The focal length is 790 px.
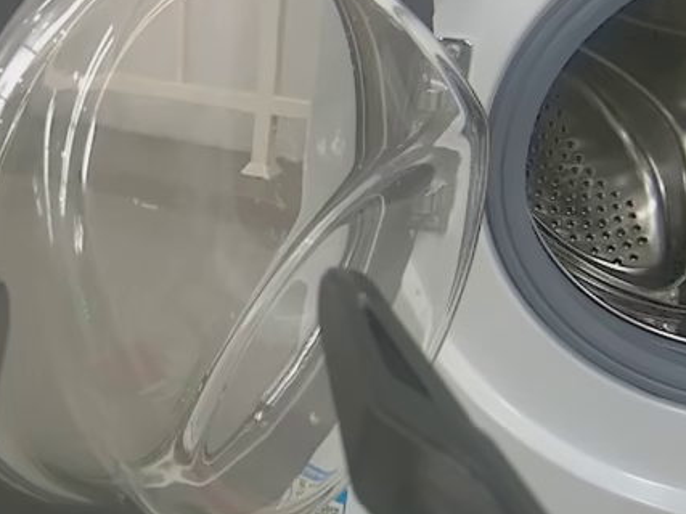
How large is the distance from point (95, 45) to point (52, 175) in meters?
0.051

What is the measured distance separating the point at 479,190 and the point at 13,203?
25.7cm

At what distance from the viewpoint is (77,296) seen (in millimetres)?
276

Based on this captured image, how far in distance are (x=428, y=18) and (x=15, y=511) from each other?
358mm

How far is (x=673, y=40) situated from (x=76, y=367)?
2.446 ft

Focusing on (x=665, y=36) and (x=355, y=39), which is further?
(x=665, y=36)

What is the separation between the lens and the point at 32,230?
268mm

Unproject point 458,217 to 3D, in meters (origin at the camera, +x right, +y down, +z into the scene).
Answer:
(0.058, -0.021, 0.432)

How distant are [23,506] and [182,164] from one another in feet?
0.526

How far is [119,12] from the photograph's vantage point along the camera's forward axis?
0.278 m

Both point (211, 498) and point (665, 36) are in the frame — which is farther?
point (665, 36)

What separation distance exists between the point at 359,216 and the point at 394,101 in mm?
64

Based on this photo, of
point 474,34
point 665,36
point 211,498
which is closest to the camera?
point 211,498

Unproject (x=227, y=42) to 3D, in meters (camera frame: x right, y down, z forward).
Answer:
(-0.047, -0.089, 0.321)

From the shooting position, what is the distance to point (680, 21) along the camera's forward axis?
2.699 feet

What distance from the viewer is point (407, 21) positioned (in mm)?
386

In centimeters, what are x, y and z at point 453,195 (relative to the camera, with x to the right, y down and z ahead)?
(5.5, -3.2, 42.9)

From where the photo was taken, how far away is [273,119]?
35.2cm

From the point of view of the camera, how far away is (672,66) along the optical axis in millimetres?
866

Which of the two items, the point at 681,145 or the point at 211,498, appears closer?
the point at 211,498

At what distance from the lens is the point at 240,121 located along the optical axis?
0.334 m

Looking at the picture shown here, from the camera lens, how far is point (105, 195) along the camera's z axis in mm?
280

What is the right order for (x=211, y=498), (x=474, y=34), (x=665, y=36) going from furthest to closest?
1. (x=665, y=36)
2. (x=474, y=34)
3. (x=211, y=498)
